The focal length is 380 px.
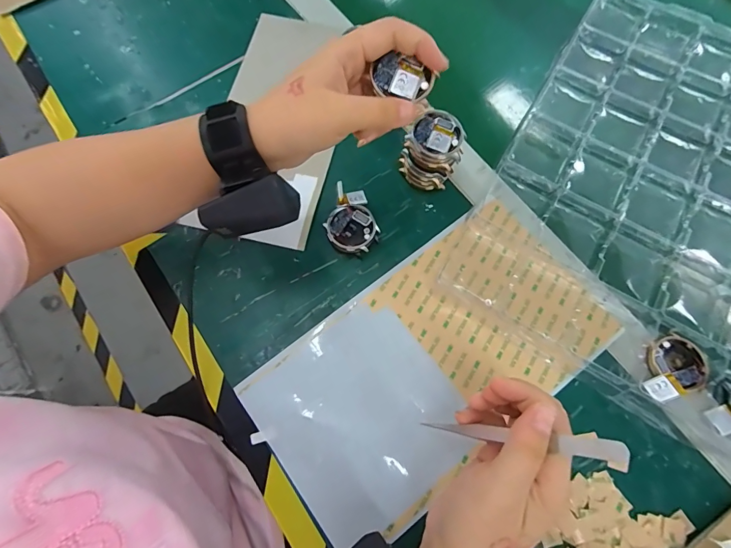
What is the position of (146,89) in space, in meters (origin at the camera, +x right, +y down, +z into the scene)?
(-0.243, -0.204, 0.423)

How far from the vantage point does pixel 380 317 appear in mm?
342

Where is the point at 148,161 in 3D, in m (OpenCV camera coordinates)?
(-0.158, -0.082, 0.277)

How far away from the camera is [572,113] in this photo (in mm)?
416

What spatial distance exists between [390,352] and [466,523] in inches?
5.77

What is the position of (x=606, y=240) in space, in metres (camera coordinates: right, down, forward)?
(0.227, -0.031, 0.359)

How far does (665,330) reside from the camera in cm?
32.9

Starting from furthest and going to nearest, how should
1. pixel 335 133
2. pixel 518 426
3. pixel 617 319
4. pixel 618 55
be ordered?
pixel 618 55 → pixel 617 319 → pixel 335 133 → pixel 518 426

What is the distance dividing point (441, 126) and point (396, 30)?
10.5 centimetres

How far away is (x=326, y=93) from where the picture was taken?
0.238 meters

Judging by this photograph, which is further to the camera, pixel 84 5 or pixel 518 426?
pixel 84 5

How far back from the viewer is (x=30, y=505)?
18.0 centimetres

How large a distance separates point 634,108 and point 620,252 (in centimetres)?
17.6

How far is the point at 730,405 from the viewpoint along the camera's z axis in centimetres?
31.0

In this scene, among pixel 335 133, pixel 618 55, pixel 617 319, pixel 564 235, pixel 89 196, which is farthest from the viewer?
pixel 618 55

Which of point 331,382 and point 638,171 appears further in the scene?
point 638,171

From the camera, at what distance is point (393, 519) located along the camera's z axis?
11.46 inches

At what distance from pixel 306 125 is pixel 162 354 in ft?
3.235

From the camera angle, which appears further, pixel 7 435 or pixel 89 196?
pixel 89 196

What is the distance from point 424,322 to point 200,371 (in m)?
0.197

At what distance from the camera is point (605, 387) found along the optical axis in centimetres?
31.4

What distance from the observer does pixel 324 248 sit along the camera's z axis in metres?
0.362

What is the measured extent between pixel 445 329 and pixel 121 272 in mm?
1159
